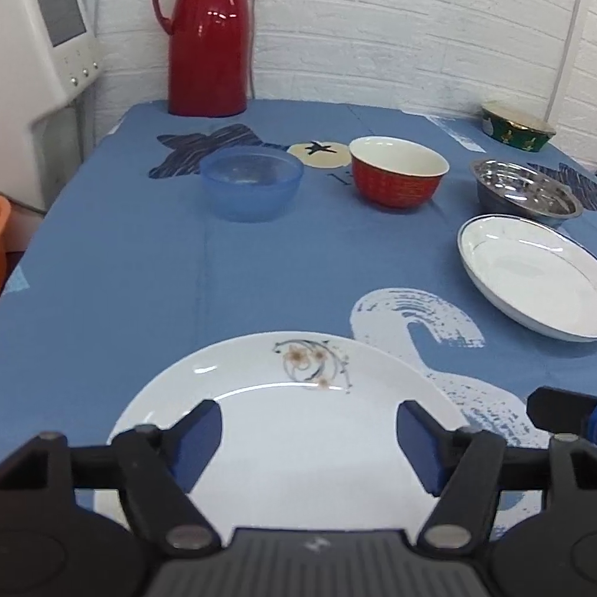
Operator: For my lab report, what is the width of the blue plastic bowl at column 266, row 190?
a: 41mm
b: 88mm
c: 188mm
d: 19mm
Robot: b
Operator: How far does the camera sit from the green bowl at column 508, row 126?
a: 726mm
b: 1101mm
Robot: a
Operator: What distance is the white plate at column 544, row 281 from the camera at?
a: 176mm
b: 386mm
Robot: b
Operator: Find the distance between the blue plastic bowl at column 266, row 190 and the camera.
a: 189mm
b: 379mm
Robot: b
